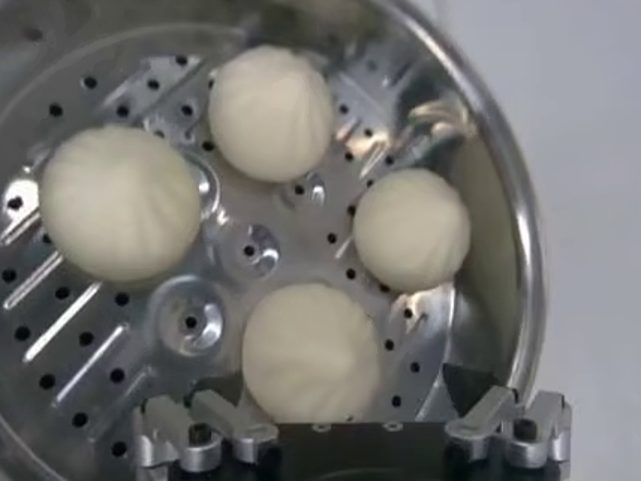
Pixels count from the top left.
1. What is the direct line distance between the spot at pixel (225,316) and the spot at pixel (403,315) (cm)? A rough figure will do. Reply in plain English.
The real-world distance between the spot at pixel (225,316) and the spot at pixel (403,315) is approximately 11 cm.
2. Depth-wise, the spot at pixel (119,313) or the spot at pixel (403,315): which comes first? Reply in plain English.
Of the spot at pixel (119,313) and the spot at pixel (403,315), the lower depth value goes to the spot at pixel (119,313).
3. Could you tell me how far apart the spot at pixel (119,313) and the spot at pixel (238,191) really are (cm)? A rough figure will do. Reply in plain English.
The straight-line distance between the spot at pixel (119,313) and the spot at pixel (238,191) is 10 cm.
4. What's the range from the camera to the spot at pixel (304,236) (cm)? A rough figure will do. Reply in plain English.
The spot at pixel (304,236) sits 30 cm from the camera.
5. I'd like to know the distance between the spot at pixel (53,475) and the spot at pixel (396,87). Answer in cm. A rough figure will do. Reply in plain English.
The Euclidean distance from the spot at pixel (53,475) to the spot at pixel (396,87) measures 28 cm.
